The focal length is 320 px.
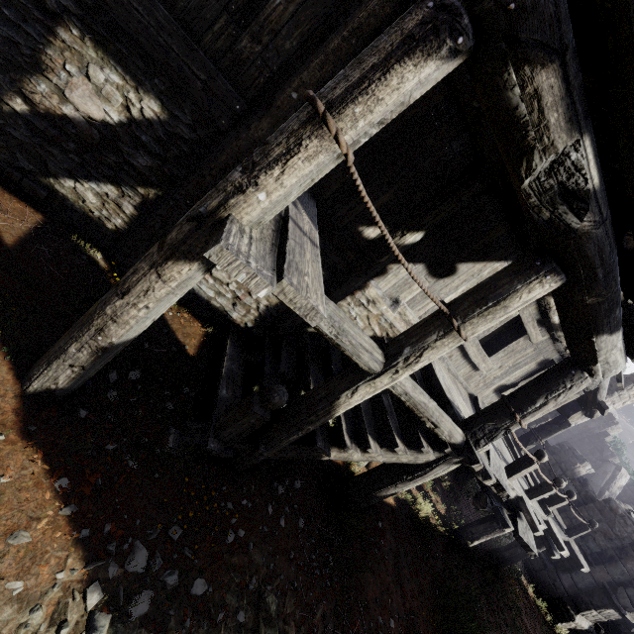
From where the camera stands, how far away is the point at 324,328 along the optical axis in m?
2.99

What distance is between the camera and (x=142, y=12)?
311 cm

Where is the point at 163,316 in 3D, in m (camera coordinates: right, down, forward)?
(-2.33, -0.01, 4.82)

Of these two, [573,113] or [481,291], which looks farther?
[481,291]

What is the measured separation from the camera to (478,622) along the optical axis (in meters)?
6.88

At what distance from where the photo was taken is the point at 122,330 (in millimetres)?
2701

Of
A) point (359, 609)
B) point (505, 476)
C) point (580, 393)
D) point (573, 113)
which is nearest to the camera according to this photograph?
point (573, 113)

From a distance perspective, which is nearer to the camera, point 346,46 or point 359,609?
point 346,46

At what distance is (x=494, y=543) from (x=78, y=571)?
12.2 metres

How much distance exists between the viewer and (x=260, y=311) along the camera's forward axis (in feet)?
18.0

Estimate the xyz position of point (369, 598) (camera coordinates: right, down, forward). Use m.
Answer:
(0.80, 4.34, 4.88)

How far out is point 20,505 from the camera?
8.34 ft

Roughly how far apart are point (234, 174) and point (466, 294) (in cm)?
247

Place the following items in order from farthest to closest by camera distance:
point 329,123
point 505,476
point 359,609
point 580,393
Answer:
point 580,393 > point 505,476 > point 359,609 > point 329,123

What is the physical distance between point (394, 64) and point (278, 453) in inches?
164

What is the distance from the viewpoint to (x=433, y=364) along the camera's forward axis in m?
5.88

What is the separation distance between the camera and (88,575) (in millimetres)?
2627

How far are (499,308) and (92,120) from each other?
484 cm

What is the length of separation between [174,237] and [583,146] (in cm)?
299

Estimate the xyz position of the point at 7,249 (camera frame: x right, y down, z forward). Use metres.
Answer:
(-3.48, -0.76, 3.56)

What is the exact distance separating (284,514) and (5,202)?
5387mm

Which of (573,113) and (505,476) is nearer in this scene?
(573,113)

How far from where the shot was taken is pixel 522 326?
682cm
